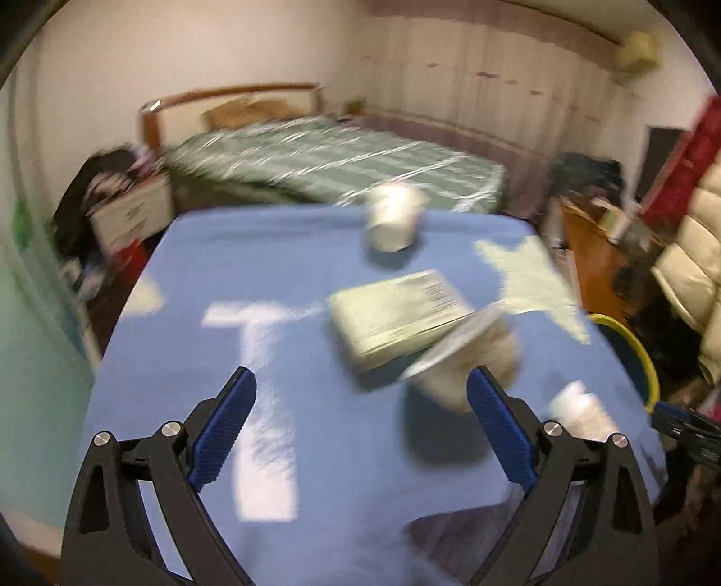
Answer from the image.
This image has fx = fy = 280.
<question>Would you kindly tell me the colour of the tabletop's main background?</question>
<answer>The tabletop's main background is blue.</answer>
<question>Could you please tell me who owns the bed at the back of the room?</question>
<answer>Can't tell from the photo</answer>
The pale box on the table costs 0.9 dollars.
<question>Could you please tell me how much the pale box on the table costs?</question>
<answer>0.9 dollars</answer>
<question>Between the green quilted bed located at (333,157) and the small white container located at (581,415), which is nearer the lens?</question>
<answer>The small white container.</answer>
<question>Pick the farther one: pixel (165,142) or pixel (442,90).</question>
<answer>Pixel (442,90).</answer>
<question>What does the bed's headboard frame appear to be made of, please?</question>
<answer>Wood, it seems</answer>
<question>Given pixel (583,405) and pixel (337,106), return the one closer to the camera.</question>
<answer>Pixel (583,405).</answer>
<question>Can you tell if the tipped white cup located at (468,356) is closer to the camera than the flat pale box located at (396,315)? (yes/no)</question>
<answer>Yes.</answer>
